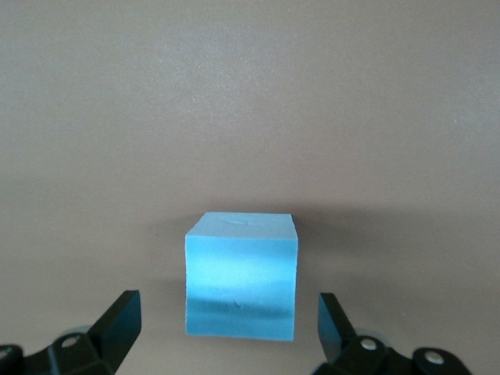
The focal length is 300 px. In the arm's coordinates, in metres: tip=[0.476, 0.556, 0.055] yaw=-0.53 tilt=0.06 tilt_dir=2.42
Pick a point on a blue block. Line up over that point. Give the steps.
Blue block: pixel (240, 254)
Going straight down, the gripper lands at: (232, 298)
Error right in the picture: about 0.005 m
Error up in the picture: about 0.026 m
Picture right, in the arm's axes = (cos(yaw), sin(yaw)) = (cos(-0.53), sin(-0.53)) = (0.863, -0.506)
Picture up, in the arm's axes = (-sin(yaw), cos(yaw)) = (0.506, 0.863)
Move = error right * picture right + error up * picture up = 0.005 * (0.863, -0.506) + 0.026 * (0.506, 0.863) = (0.017, 0.020) m
New position = tip + move = (0.476, 0.556) + (0.017, 0.020) = (0.493, 0.576) m
Distance to move = sqrt(0.017^2 + 0.020^2) = 0.026 m
Lined up already (within 0.02 m)? 0.026 >= 0.02, so no
